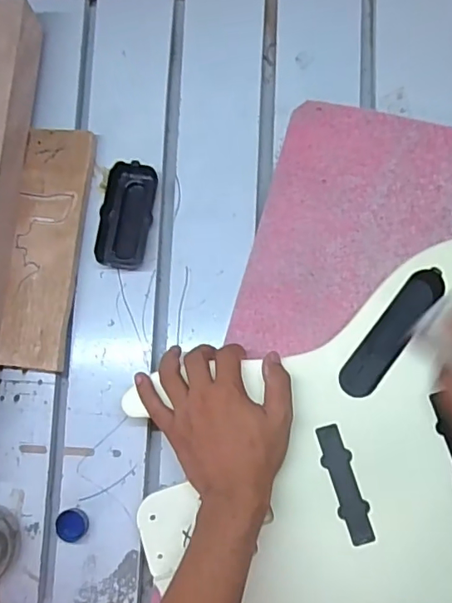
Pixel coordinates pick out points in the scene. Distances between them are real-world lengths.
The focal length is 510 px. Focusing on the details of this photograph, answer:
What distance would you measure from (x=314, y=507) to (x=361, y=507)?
40mm

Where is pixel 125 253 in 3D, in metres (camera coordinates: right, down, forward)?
(-0.109, -0.050, 0.551)

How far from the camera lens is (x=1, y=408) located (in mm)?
527

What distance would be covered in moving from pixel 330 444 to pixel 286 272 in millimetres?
175

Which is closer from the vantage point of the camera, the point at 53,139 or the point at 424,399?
the point at 424,399

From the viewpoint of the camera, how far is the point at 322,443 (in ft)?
1.487

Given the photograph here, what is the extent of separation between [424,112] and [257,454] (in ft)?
1.276

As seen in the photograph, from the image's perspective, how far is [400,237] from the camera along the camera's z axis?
52.5 centimetres

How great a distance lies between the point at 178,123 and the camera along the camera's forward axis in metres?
0.589

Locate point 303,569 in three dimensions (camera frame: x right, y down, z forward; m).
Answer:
(0.067, 0.232, 0.430)

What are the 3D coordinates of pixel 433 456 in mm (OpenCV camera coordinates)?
(178, 135, 444)

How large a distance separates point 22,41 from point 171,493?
0.488 meters

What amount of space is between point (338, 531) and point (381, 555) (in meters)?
0.040

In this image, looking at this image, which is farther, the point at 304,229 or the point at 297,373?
the point at 304,229

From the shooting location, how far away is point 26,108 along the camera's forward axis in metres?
0.562

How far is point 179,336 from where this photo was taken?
0.531 m

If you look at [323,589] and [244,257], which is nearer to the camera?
[323,589]

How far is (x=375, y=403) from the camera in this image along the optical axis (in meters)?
0.457

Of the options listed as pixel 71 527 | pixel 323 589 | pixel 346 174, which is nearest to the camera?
pixel 323 589

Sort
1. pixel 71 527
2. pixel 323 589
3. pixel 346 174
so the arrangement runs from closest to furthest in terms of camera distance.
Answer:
pixel 323 589 → pixel 71 527 → pixel 346 174

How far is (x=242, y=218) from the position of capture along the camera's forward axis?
1.816 feet

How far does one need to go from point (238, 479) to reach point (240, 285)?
8.19 inches

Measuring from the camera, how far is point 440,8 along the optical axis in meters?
0.585
